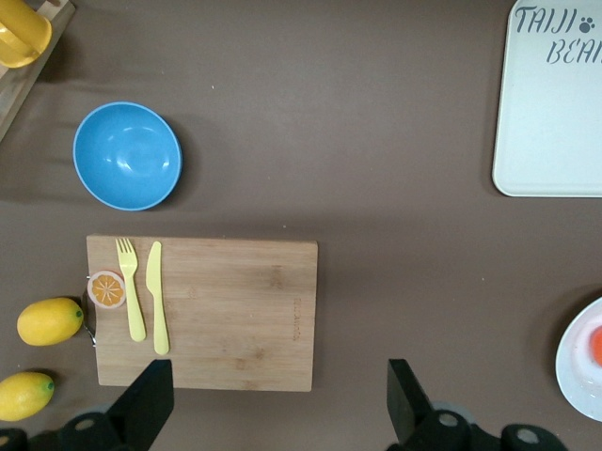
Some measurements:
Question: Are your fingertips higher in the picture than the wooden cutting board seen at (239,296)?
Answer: No.

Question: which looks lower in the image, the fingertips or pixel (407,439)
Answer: Pixel (407,439) is lower in the image.

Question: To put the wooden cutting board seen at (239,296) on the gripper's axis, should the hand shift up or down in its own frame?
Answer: Go down.

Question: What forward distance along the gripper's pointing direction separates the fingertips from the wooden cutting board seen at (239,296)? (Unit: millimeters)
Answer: 365 mm along the approach axis.

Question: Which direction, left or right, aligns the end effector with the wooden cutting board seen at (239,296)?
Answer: Left!

